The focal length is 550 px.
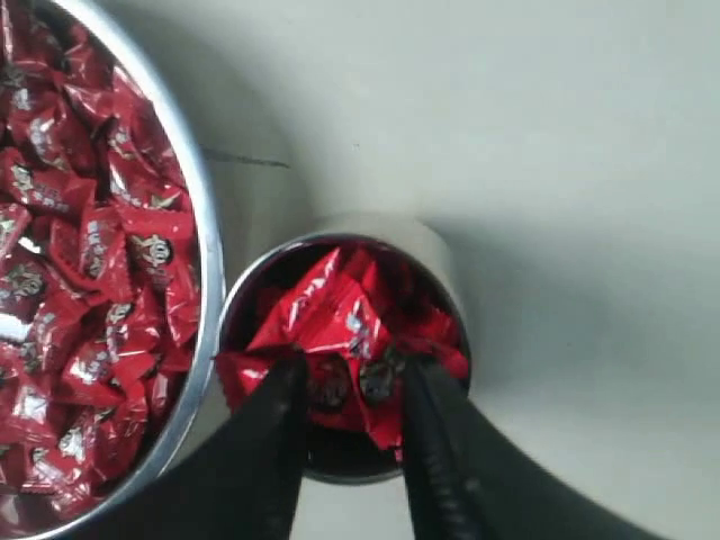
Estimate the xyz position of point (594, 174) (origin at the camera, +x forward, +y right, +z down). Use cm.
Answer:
(19.5, 8.3, -2.5)

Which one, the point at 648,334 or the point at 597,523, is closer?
the point at 597,523

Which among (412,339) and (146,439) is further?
(146,439)

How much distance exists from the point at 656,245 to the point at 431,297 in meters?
0.096

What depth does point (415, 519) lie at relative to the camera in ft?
0.341

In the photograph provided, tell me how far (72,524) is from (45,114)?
15.3cm

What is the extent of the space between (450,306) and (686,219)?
10.6cm

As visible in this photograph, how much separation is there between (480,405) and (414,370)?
11.8 centimetres

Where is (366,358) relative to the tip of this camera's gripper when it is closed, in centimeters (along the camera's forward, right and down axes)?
(1.1, 0.2, -0.5)

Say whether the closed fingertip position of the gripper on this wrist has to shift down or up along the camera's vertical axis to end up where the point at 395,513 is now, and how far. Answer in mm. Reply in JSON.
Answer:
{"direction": "down", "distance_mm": 75}

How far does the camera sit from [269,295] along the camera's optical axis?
0.495ft

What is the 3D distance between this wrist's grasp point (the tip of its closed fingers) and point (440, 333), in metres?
0.031

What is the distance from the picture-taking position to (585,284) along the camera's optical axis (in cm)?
20.0

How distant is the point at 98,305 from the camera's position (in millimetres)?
224

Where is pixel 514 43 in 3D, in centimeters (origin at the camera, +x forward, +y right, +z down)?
(19.5, 5.5, -7.1)

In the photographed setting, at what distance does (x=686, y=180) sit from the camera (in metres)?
0.190

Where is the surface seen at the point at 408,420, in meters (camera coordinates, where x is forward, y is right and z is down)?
(0.107, 0.010, 0.033)

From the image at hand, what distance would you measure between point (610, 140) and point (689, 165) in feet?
0.088

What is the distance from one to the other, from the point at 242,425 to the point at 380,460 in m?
0.071

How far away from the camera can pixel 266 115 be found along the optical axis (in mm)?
215

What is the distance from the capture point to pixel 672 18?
0.609 ft

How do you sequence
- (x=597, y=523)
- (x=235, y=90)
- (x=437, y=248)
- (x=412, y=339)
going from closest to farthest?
1. (x=597, y=523)
2. (x=412, y=339)
3. (x=437, y=248)
4. (x=235, y=90)

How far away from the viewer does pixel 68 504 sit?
219 mm

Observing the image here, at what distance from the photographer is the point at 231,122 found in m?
0.218

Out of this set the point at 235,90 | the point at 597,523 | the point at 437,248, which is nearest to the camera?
the point at 597,523

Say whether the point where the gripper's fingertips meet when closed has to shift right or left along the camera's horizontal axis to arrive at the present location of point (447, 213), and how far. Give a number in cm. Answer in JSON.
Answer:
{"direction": "right", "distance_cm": 3.4}
